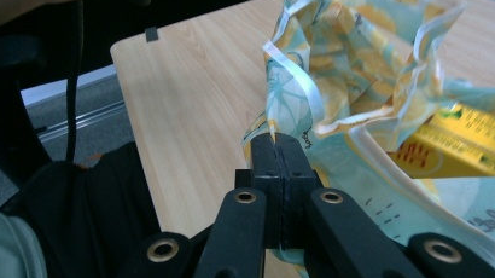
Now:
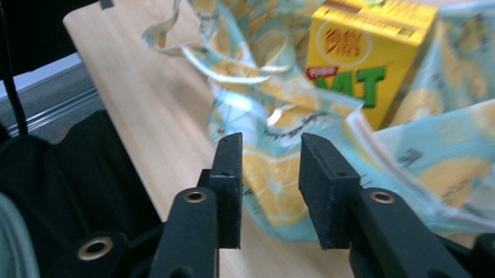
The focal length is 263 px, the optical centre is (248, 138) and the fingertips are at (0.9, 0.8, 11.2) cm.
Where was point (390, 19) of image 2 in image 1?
[468, 139]
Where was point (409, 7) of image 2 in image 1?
[492, 125]
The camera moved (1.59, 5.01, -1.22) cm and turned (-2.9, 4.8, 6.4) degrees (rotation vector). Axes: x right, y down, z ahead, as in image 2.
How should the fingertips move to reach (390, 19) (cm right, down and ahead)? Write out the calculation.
Same point in image 1: (468, 139)
Lens distortion: small
With the camera's turn undone = (468, 139) rotated by (2.9, -4.8, -6.4) degrees = (432, 104)
Disparity in y = 104 − 19 = 85 px
Pixels from centre = 104 − 138 = -34 px
Depth = (focal length × move down − pixels from centre × move ahead) ÷ disparity = (263 × 5.01 − (-34) × (-1.22)) ÷ 85 = (1317.63 − 41.48) ÷ 85 = 1276.15 ÷ 85 = 15.0 cm
Right of the camera = (x − centre x) × depth ÷ focal length = (390 − 248) × 15.0 ÷ 263 = 8.1 cm
Down from the camera = (y − centre y) × depth ÷ focal length = (19 − 138) × 15.0 ÷ 263 = -6.8 cm
From the fingertips = (right, down, depth) − fingertips = (8.1, -6.8, 15.0) − (0.9, 0.8, 11.2) = (7.2, -7.6, 3.8) cm
Would the fingertips close on that exact spot? no
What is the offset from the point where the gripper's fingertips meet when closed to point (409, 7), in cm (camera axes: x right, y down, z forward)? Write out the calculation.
Same point in image 1: (492, 125)
Lens distortion: small
With the camera's turn undone = (492, 125) rotated by (2.9, -4.8, -6.4) degrees = (452, 89)
Disparity in y = 89 − 7 = 82 px
Pixels from centre = 89 − 138 = -49 px
Depth = (focal length × move down − pixels from centre × move ahead) ÷ disparity = (263 × 5.01 − (-49) × (-1.22)) ÷ 82 = (1317.63 − 59.78) ÷ 82 = 1257.85 ÷ 82 = 15.3 cm
Right of the camera = (x − centre x) × depth ÷ focal length = (409 − 248) × 15.3 ÷ 263 = 9.4 cm
Down from the camera = (y − centre y) × depth ÷ focal length = (7 − 138) × 15.3 ÷ 263 = -7.6 cm
From the fingertips = (right, down, depth) − fingertips = (9.4, -7.6, 15.3) − (0.9, 0.8, 11.2) = (8.5, -8.4, 4.1) cm
Would the fingertips close on that exact spot? no
